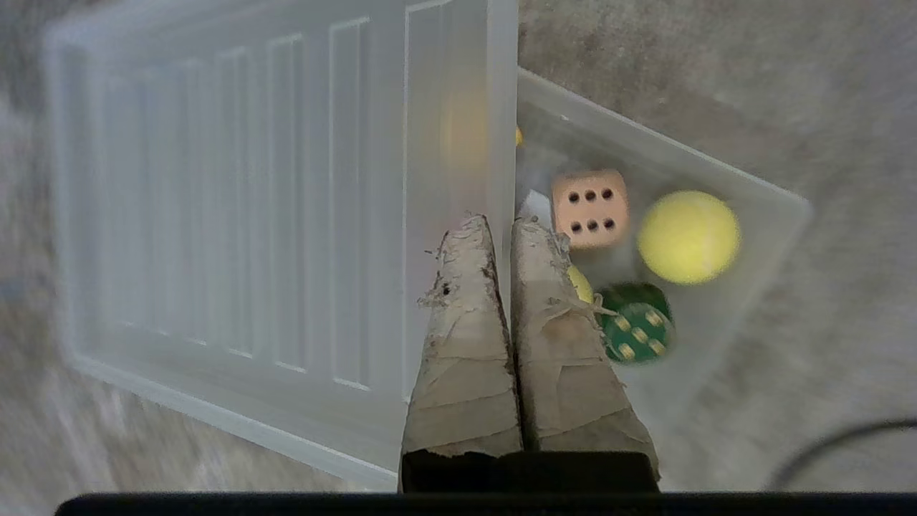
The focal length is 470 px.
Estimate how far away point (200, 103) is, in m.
0.215
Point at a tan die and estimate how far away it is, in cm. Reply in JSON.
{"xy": [591, 210], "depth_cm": 32.6}
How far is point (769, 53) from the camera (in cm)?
34.4
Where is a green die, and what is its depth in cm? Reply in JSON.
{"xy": [637, 323], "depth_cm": 34.1}
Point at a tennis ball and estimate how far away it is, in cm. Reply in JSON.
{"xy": [688, 236], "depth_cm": 31.8}
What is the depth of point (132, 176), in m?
0.244
